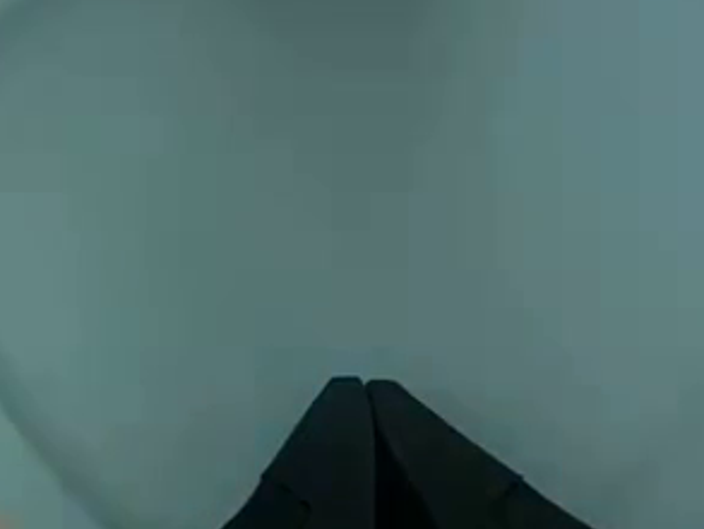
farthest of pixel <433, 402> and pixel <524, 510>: pixel <433, 402>
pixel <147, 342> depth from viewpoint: 19.2 cm
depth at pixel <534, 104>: 20.7 cm
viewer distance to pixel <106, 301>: 19.7 cm
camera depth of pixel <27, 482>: 18.2 cm
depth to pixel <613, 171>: 19.9 cm
